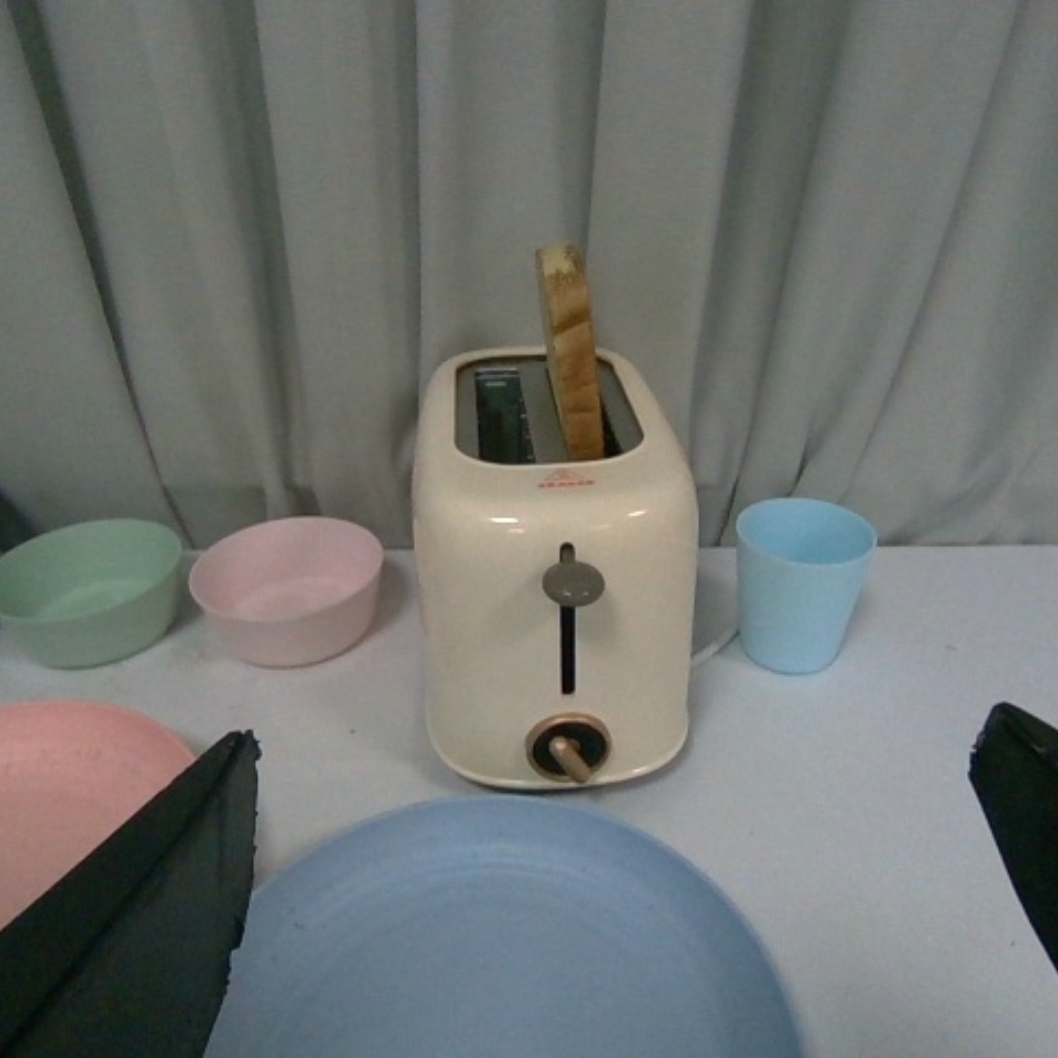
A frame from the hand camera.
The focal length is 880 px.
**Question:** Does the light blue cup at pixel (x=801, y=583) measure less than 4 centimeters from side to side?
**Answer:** Nope

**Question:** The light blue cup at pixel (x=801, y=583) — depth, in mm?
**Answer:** It's about 467 millimeters away.

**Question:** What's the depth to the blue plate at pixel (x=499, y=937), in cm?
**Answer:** Looks like 35.8 centimeters.

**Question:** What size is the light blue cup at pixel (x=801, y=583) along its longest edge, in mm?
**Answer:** Roughly 101 millimeters at its longest.

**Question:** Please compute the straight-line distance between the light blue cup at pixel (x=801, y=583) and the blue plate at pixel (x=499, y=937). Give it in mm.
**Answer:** Estimated: 238 millimeters.

